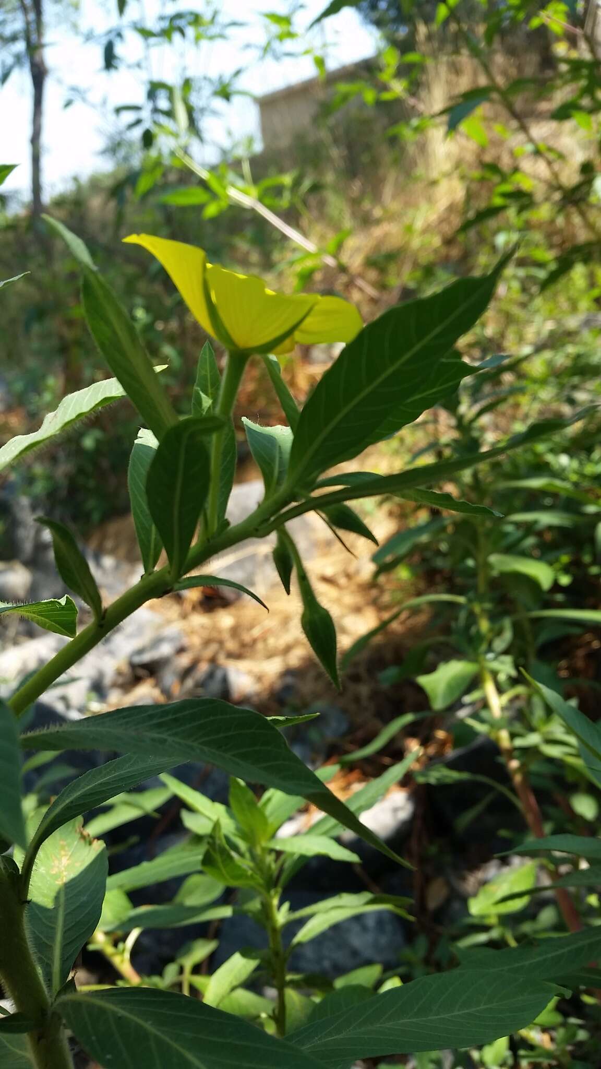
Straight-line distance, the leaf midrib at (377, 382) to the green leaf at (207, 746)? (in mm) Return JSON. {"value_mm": 71}
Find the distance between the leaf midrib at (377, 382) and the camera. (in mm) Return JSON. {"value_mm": 179}
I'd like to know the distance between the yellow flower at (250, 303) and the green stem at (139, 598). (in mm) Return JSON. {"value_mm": 59}
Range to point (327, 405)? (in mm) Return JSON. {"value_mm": 182}
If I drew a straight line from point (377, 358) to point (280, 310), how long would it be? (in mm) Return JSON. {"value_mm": 25}
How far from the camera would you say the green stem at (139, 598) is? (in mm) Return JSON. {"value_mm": 195}
